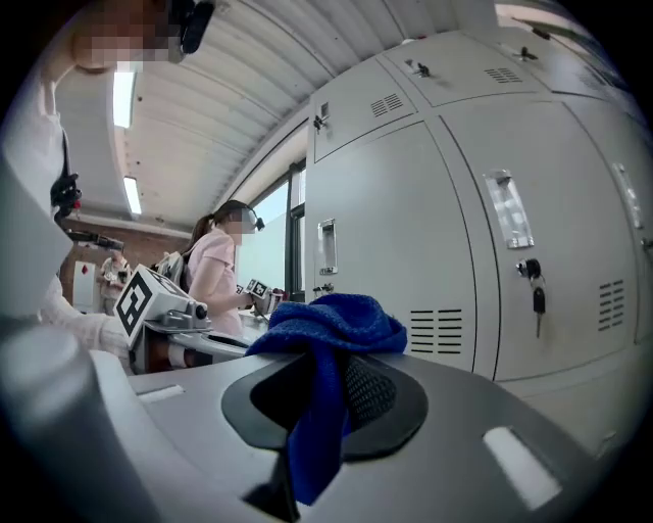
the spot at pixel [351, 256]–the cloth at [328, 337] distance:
8 inches
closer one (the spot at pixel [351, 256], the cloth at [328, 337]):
The cloth at [328, 337]
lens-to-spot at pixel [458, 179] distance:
7 inches
